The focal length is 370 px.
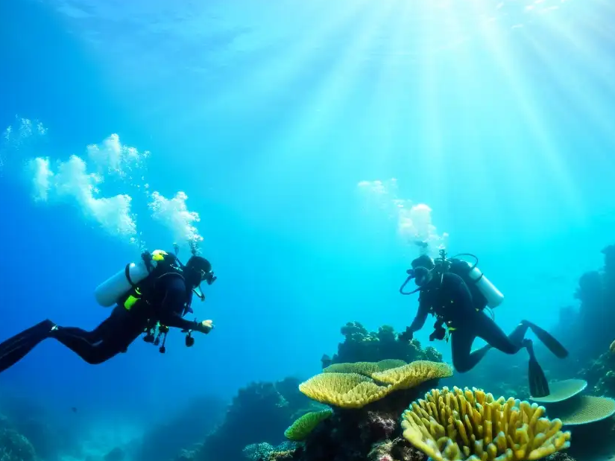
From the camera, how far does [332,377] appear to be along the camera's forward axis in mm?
5887

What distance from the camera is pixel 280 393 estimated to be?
19892 mm

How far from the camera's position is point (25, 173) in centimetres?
6443

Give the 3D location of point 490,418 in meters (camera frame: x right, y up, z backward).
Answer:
(1.56, -1.61, -3.38)

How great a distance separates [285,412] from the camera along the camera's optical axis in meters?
17.8

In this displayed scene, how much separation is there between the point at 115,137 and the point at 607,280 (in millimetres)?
52183

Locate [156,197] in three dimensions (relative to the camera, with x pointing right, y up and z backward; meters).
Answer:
(-27.68, 6.01, -66.24)

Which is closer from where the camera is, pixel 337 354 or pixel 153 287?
pixel 153 287

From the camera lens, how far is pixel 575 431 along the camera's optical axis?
20.9ft

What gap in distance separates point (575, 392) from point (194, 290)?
7.27 m

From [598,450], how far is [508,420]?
404 centimetres

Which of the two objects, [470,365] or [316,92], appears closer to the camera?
[470,365]

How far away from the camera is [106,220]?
222 feet

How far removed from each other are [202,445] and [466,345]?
17017 millimetres

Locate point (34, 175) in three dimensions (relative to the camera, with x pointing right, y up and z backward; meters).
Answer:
(-48.47, 9.79, -62.46)

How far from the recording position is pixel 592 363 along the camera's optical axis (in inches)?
540

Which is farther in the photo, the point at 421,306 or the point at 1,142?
the point at 1,142

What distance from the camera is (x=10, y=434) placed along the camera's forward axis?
65.7 feet

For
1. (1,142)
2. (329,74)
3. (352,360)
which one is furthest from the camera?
(1,142)

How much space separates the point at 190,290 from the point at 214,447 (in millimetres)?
15590

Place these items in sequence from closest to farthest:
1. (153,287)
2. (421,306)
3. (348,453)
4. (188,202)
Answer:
(348,453) → (153,287) → (421,306) → (188,202)

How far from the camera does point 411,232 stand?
919 inches

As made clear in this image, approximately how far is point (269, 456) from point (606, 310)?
1981 cm
